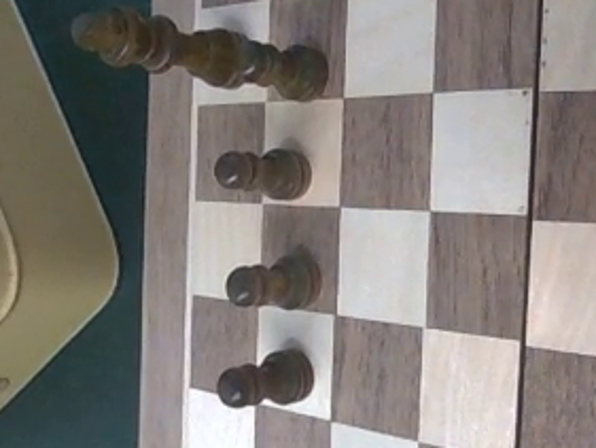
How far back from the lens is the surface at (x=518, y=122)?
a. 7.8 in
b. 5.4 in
a.
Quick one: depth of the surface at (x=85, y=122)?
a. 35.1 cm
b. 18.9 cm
a.
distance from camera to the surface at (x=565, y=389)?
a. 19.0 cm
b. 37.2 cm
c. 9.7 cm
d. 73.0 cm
a.
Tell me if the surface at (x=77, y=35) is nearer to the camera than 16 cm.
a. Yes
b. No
b.
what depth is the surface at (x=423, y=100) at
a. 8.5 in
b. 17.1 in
a.
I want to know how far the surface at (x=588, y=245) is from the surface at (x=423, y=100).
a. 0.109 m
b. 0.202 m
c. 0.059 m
c.
